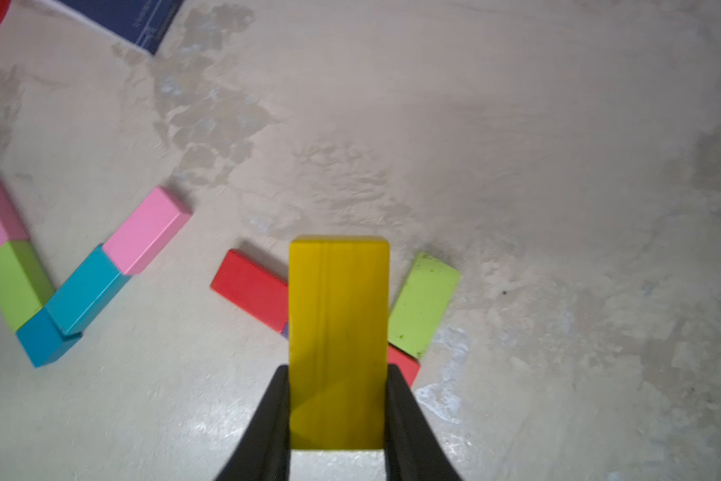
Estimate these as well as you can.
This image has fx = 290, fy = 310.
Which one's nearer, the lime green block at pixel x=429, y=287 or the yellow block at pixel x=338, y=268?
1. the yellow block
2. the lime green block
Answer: 1
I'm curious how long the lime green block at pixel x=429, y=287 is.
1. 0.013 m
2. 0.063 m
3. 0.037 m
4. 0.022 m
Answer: 2
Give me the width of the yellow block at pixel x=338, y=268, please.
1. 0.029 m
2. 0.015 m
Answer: 1
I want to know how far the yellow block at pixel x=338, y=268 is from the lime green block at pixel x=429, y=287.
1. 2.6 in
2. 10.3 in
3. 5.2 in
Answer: 3
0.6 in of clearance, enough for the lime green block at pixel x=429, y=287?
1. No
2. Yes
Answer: 1
